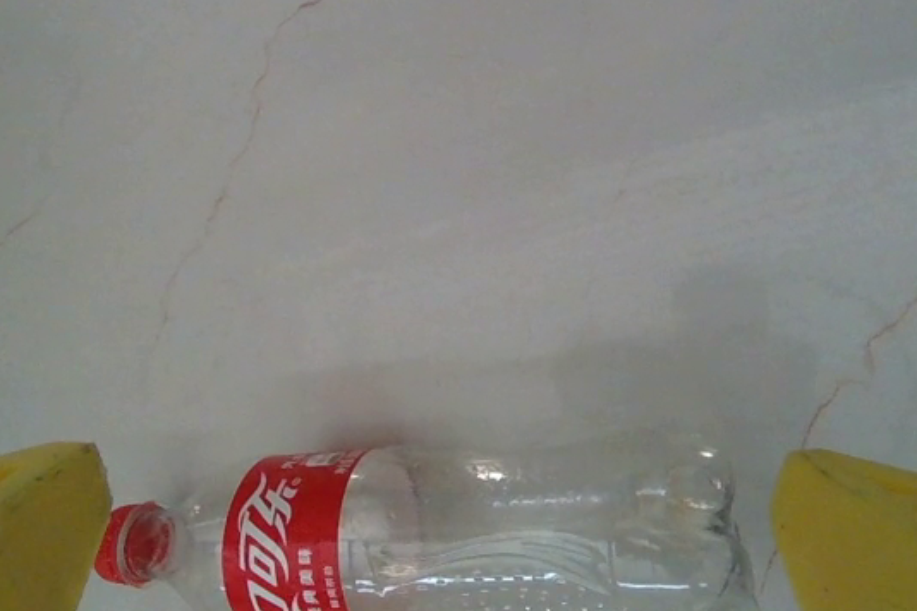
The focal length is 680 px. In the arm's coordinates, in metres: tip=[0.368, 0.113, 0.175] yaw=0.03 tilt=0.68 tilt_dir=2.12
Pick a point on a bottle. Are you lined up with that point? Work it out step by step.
Bottle: at (450, 563)
Where the gripper would land, going straight down: (602, 377)
Gap right in the image: about -0.040 m
Gap up in the image: about -0.055 m
Image right, in the arm's axes = (cos(yaw), sin(yaw)) = (cos(0.03), sin(0.03)) = (1.000, 0.030)
Image up, in the arm's axes = (-sin(yaw), cos(yaw)) = (-0.030, 1.000)
Move = gap right * image right + gap up * image up = -0.040 * (1.000, 0.030) + (-0.055) * (-0.030, 1.000) = (-0.038, -0.056) m
Goal = tip + move = (0.368, 0.113) + (-0.038, -0.056) = (0.330, 0.057) m
Distance to move = sqrt((-0.038)^2 + (-0.056)^2) = 0.068 m
Lined up (within 0.02 m)? 0.068 >= 0.02, so no
